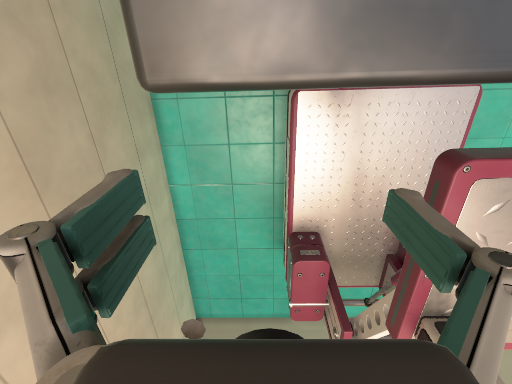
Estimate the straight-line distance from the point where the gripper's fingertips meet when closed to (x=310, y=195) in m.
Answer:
0.77

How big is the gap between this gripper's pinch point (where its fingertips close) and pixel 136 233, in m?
0.06

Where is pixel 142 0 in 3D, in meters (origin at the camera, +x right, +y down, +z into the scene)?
(-0.060, -0.102, 0.137)

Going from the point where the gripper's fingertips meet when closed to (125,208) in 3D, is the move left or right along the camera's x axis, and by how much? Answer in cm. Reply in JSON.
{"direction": "left", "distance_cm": 6.2}

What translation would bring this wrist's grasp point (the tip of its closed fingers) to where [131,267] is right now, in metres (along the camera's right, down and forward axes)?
(-0.061, 0.027, -0.016)

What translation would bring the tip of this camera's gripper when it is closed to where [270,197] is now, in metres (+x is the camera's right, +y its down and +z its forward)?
(0.060, 0.017, 1.027)

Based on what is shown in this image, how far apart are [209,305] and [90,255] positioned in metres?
1.55

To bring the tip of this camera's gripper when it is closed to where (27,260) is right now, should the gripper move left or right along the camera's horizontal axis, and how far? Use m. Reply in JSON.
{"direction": "left", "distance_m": 0.067}

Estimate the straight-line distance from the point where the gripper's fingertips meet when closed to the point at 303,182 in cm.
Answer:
74.2

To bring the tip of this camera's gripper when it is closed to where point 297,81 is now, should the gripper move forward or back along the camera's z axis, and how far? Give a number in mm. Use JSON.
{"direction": "forward", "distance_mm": 23}

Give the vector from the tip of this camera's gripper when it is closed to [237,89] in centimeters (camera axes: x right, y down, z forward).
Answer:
(-1.6, -7.1, 2.9)

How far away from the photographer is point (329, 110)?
29.54 inches

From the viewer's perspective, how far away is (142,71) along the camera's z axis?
0.15 m

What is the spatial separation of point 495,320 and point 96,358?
89 mm

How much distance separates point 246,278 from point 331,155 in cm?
86.7

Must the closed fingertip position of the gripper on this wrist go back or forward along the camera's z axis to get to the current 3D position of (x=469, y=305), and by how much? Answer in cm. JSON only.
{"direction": "back", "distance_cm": 6.5}

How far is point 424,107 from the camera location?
2.432 feet

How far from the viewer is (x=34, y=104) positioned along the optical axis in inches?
18.75

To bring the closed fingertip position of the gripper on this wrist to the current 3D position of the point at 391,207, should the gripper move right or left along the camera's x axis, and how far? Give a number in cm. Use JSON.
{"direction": "right", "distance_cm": 6.0}

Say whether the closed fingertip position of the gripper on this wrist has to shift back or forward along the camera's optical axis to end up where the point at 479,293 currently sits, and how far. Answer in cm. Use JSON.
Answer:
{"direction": "back", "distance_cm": 6.2}
